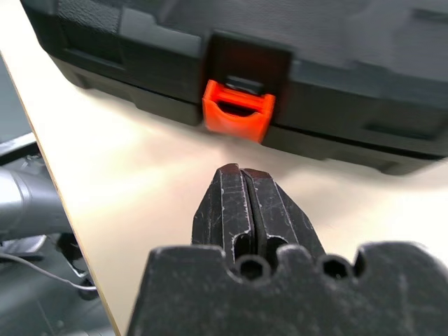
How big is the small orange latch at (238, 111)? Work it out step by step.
Actual size ≈ 3.0 cm
Opposite edges: (203, 103), (269, 119)
Size in pixels = √((269 - 203)² + (119 - 103)²) = 68 px
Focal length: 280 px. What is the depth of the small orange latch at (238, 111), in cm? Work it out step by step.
Distance from the camera = focal length · actual size / size in pixels = 280 · 3.0 / 68 = 12.4 cm
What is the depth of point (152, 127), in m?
0.16
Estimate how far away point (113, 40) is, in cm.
12.2
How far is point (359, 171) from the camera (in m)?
0.15
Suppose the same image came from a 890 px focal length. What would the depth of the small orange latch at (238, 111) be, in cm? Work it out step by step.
Distance from the camera = focal length · actual size / size in pixels = 890 · 3.0 / 68 = 39.3 cm
